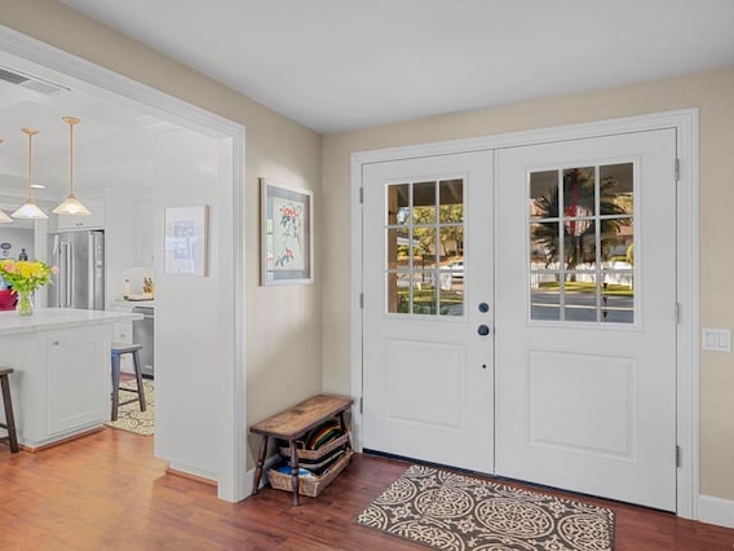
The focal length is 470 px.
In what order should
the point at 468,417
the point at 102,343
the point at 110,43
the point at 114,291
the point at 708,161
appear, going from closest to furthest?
1. the point at 110,43
2. the point at 708,161
3. the point at 468,417
4. the point at 102,343
5. the point at 114,291

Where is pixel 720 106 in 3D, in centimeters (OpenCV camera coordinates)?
(187, -89, 251)

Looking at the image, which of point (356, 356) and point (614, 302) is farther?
point (356, 356)

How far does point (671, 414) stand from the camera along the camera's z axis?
262 centimetres

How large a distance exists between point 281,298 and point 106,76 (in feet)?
5.39

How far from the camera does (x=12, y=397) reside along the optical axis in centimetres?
359

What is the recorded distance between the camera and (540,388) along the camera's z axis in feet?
9.63

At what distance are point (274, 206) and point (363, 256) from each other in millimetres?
770

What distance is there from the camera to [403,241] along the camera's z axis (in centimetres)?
335

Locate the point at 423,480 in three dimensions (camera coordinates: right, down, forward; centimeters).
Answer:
(36, 131, 302)

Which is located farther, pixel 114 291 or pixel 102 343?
pixel 114 291

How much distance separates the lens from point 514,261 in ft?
9.80

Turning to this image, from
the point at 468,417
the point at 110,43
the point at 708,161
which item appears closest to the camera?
the point at 110,43

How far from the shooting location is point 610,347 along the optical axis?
276 centimetres

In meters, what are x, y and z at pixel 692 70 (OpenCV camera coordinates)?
(1.72, -1.09, 2.52)

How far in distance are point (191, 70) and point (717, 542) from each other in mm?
3594

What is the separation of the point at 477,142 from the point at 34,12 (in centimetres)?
239

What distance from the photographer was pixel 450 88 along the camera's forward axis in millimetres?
2753

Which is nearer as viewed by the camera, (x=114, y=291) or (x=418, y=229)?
(x=418, y=229)

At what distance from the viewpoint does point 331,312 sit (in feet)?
11.9

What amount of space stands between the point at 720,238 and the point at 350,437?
103 inches

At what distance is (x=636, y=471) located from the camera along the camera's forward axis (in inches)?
106

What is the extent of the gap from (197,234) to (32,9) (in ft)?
4.77
